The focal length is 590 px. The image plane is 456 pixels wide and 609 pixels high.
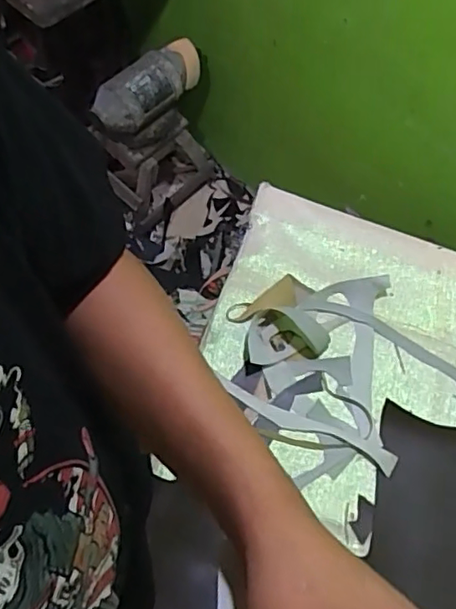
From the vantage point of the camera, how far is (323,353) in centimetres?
79.9

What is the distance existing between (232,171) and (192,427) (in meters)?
1.387

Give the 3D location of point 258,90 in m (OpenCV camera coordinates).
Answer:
(0.076, -0.522, 1.411)

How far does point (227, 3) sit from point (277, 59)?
0.572 ft

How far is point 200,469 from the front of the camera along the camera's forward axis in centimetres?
35.2

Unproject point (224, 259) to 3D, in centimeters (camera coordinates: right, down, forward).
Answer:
(-0.9, -12.5, 161.6)

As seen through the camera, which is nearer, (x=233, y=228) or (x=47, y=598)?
(x=47, y=598)

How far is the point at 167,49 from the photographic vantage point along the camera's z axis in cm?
130.4

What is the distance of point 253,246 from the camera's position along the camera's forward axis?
878mm

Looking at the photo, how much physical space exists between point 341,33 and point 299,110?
0.253 metres

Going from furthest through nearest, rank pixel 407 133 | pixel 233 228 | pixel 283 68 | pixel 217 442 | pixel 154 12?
1. pixel 233 228
2. pixel 154 12
3. pixel 283 68
4. pixel 407 133
5. pixel 217 442

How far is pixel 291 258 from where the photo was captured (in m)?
0.866

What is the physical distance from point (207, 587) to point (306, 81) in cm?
103.0

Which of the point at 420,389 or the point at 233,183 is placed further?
the point at 233,183

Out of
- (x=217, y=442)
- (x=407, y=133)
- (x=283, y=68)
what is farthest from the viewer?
(x=283, y=68)

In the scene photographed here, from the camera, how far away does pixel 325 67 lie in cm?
120.9

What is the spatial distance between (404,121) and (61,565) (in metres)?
1.056

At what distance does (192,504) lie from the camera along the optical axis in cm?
70.2

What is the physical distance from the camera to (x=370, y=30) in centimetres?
107.5

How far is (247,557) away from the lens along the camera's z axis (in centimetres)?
31.2

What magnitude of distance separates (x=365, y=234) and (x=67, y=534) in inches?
25.14

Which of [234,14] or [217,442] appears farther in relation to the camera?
[234,14]

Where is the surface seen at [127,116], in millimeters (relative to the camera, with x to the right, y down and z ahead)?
(-221, -414, 1271)
